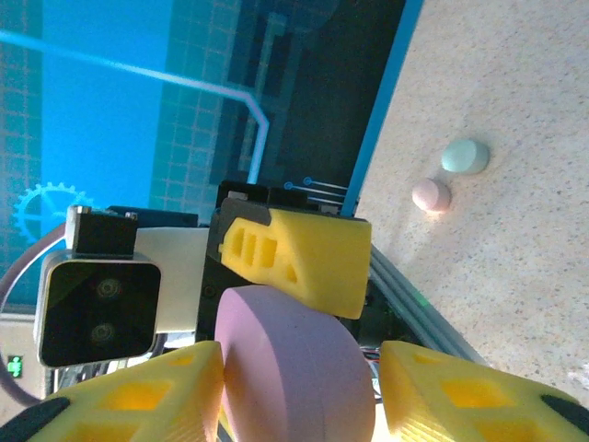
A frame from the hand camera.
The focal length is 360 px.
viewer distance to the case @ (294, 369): 7.4 cm
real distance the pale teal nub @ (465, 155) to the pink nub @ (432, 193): 6.9 cm
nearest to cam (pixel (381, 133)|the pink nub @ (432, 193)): the pink nub @ (432, 193)
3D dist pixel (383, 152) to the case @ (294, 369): 63.7 cm
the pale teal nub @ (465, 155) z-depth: 43.4 cm
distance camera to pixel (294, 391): 7.2 cm
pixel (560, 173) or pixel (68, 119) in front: pixel (560, 173)
